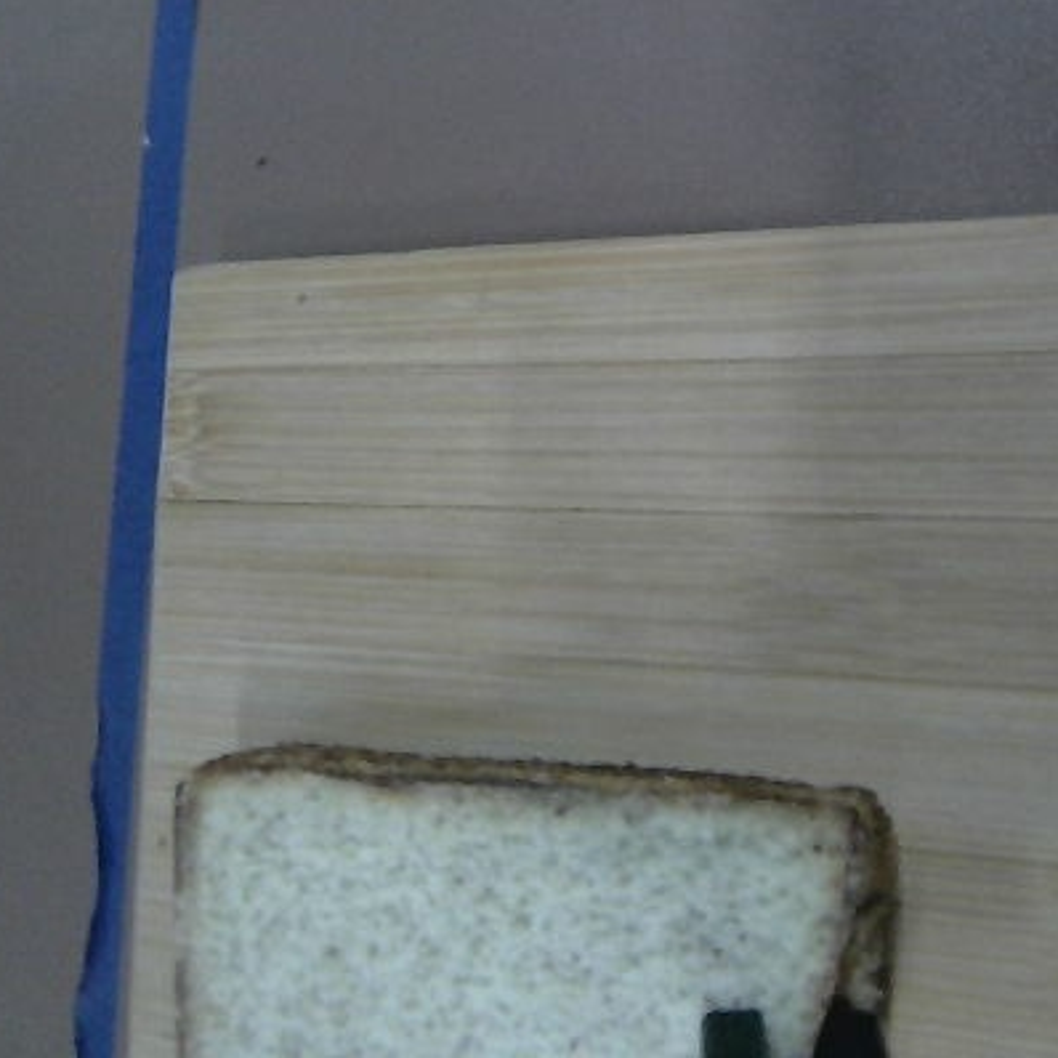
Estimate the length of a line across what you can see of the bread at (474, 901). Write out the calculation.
Real size ≈ 10.3 cm
Opposite edges: (179, 901), (894, 901)
Size in pixels = 894 - 179 = 715 px
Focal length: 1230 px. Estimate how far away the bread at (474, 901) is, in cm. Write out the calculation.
Depth = focal length * real size / size in pixels = 1230 * 10.3 / 715 = 17.7 cm
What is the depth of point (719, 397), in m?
0.19
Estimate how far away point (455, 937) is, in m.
0.17
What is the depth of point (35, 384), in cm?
25.0
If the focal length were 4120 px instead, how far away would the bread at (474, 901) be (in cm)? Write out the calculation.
Depth = focal length * real size / size in pixels = 4120 * 10.3 / 715 = 59.4 cm
